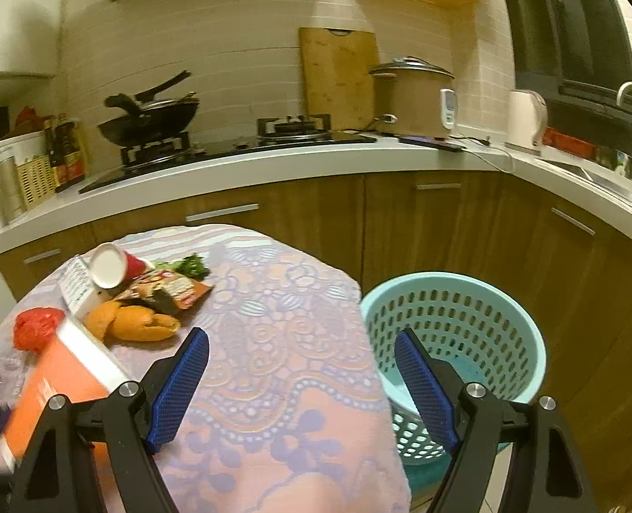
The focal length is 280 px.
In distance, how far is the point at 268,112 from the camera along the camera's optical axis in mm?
951

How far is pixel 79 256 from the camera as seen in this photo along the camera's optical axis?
300 mm

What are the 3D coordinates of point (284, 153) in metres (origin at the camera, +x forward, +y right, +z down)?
(0.501, -0.057, -0.194)

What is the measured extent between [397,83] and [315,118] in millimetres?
271

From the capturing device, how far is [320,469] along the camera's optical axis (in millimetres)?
148

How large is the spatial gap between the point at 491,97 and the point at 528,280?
862mm

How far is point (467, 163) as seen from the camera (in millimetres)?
589

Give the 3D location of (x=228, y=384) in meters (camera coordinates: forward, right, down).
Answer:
(0.210, -0.073, 0.108)

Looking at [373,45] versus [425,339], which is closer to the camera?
[425,339]

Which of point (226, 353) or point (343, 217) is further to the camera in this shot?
point (343, 217)

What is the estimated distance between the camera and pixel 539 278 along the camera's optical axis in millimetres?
577

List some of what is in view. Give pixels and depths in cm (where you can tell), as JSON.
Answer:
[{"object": "tipped red cup", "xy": [112, 266], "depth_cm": 25.2}, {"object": "kitchen counter", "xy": [305, 163], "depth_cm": 50.6}, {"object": "snack wrapper", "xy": [164, 292], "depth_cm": 24.7}, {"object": "pale blue perforated basket", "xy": [464, 320], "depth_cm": 41.9}, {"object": "red plastic bag", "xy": [36, 328]}, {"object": "wok", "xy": [147, 122], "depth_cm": 53.0}]

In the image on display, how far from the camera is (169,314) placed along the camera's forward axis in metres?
0.251

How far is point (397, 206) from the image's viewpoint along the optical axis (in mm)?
620

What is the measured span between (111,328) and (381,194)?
1.812ft

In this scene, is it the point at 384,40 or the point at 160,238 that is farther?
the point at 384,40

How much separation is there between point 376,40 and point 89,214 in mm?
1156

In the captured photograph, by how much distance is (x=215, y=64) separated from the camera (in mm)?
802
